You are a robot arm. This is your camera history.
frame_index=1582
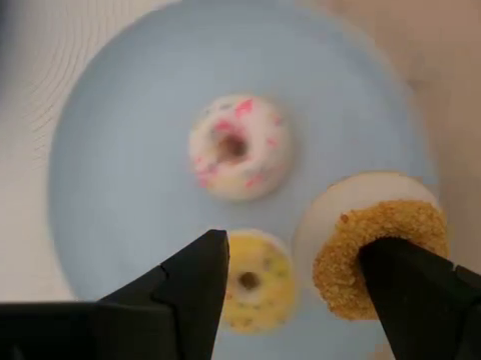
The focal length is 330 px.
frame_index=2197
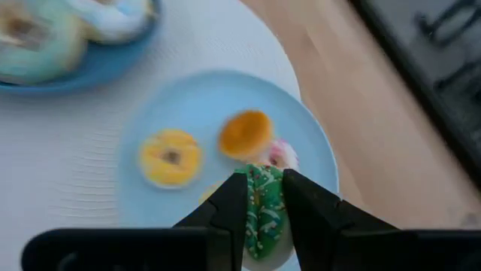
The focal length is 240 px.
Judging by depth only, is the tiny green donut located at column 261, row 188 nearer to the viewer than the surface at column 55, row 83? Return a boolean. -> true
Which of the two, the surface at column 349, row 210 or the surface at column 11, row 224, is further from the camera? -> The surface at column 11, row 224, by depth.
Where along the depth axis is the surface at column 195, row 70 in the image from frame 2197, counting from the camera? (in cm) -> The depth is 26.0 cm.
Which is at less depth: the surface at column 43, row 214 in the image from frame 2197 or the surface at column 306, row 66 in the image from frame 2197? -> The surface at column 43, row 214 in the image from frame 2197 is closer.
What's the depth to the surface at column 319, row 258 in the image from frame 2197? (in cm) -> Approximately 6.9 cm.
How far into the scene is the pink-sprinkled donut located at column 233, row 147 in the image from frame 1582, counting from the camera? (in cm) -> About 15.1 cm.
